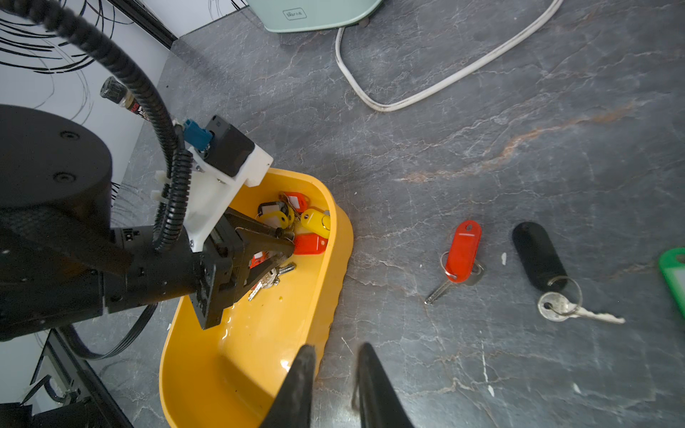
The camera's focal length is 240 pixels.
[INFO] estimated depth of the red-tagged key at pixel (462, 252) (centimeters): 19
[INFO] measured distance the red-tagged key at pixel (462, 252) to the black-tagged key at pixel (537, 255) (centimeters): 5
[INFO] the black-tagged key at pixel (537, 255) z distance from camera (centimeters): 17
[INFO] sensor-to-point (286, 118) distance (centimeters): 35
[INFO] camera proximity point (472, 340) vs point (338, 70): point (472, 340)
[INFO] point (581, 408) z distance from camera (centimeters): 15
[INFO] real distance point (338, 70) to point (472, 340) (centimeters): 32
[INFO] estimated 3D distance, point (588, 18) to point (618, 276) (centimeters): 20
